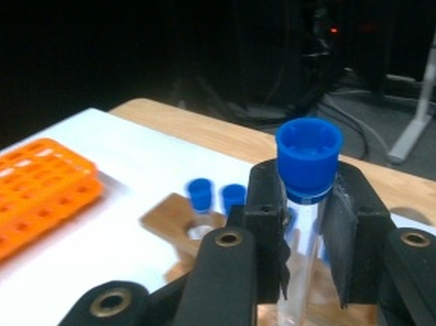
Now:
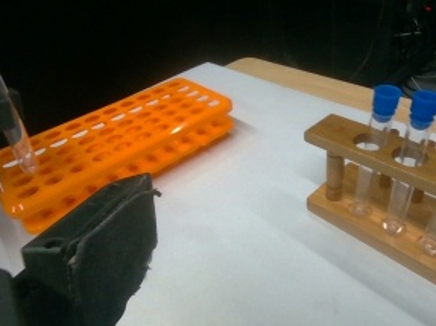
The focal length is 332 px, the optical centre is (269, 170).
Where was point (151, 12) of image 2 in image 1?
[41, 43]
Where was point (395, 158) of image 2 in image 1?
hidden
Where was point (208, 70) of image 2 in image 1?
[90, 118]
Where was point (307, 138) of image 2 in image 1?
[143, 226]
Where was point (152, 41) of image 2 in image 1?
[47, 74]
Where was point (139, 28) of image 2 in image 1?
[28, 60]
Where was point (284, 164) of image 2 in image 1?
hidden
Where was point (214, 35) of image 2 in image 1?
[121, 63]
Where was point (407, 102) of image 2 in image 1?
hidden
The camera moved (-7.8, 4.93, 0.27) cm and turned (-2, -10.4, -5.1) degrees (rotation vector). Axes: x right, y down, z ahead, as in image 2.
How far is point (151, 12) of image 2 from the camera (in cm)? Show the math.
In image 1: (41, 43)
Lens distortion: small
Corrected for the turn = (41, 43) rotated by (2, 10.4, 5.1) degrees = (129, 27)
Shift in x = 129 - 151 = -22 px
Pixels from centre = 129 - 269 = -140 px
Depth = (focal length * move right - pixels from centre * move ahead) / shift = (332 * (-7.8) - (-140) * 0.27) / (-22) = (-2589.6 - (-37.8)) / (-22) = -2551.8 / (-22) = 116.0 cm
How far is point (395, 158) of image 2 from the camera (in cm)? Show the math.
In image 1: hidden, so can't triangulate
Estimated depth: about 22.3 cm
